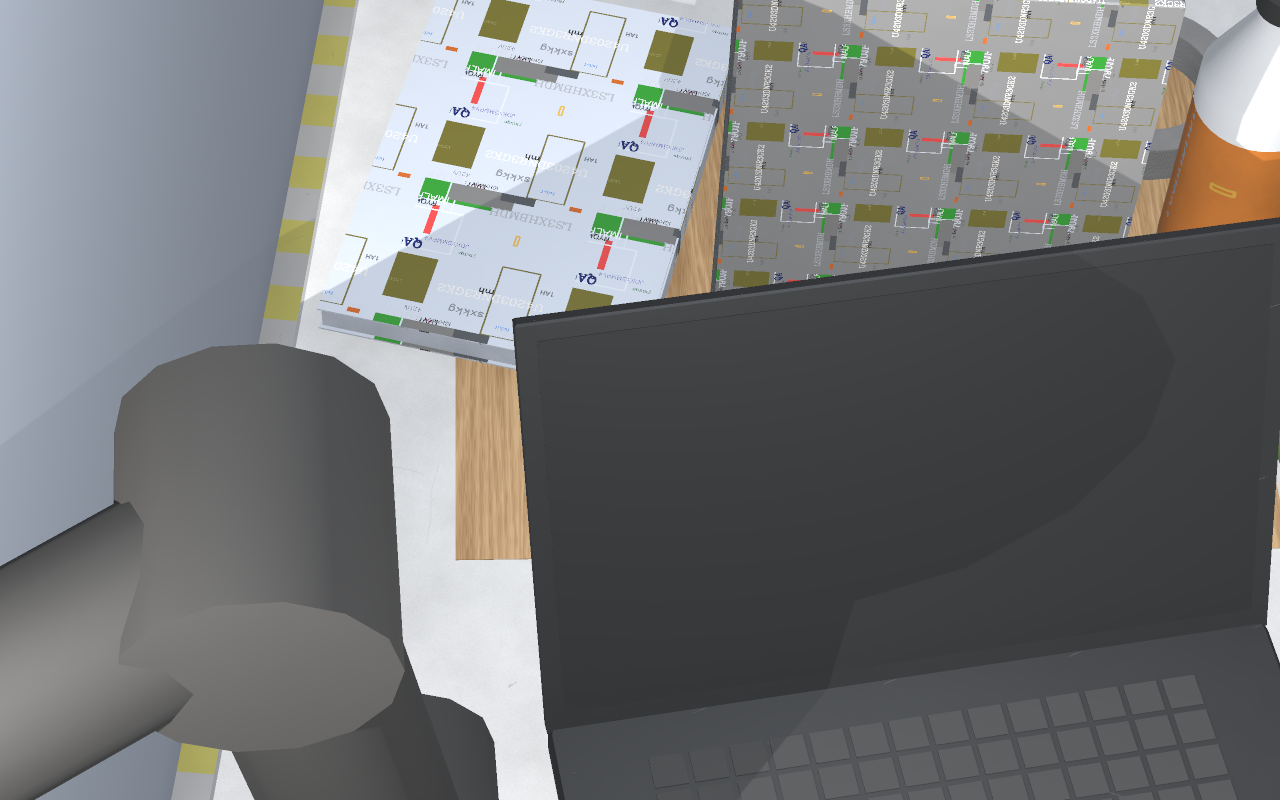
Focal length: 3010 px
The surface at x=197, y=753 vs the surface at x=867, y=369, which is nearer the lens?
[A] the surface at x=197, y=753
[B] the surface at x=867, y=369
[B]

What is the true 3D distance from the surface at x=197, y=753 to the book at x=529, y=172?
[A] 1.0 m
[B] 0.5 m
[A]

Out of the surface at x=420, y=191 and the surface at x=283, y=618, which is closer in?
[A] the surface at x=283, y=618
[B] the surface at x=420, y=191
[A]

